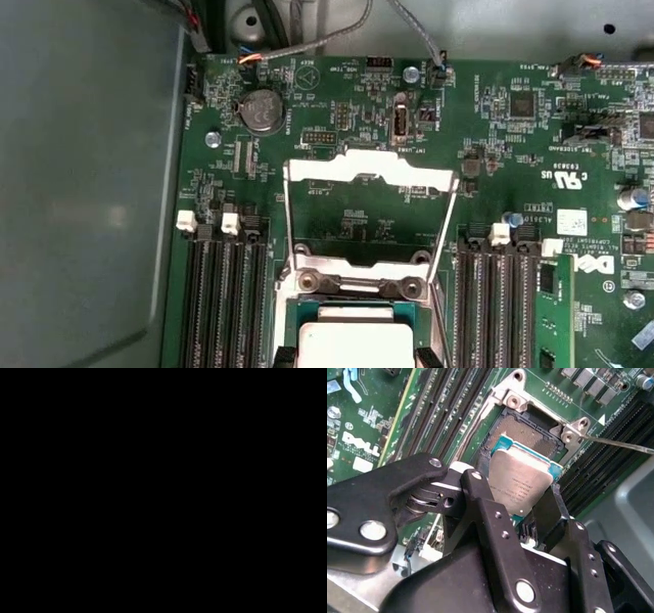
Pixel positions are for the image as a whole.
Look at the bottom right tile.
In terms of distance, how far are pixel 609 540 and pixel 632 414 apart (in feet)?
0.308

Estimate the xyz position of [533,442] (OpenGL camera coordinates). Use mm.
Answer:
(31, 35, -165)

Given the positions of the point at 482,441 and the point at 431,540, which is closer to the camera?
the point at 482,441

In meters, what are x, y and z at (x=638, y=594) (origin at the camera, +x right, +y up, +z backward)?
(0.060, -0.042, -0.089)

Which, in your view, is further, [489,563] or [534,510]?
[534,510]

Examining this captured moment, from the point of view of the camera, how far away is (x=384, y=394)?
15.0 centimetres

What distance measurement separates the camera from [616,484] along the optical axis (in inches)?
7.41

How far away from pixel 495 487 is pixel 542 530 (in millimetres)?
40

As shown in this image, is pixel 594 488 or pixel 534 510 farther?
pixel 594 488

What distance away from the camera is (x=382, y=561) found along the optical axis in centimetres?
6.0

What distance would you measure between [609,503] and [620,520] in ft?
0.068

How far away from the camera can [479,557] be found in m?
0.071

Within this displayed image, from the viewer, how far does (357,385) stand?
0.482 feet

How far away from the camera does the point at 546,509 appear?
0.459 feet

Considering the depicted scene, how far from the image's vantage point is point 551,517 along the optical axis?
0.433 ft

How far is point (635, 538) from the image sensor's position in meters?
0.158

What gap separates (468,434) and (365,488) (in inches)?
4.01
